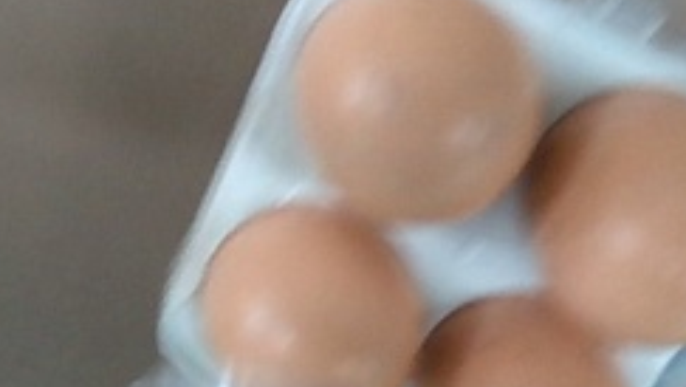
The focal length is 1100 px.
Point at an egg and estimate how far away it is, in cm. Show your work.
Pixel: (422, 103)
Endpoints: (297, 98), (540, 98)
Apparent size = 540 − 297 = 243 px
True size ≈ 4.0 cm
Distance from the camera = focal length × true size / apparent size = 1100 × 4.0 / 243 = 18.1 cm
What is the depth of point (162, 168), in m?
0.232
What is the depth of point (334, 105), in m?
0.177
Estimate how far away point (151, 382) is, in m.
0.259
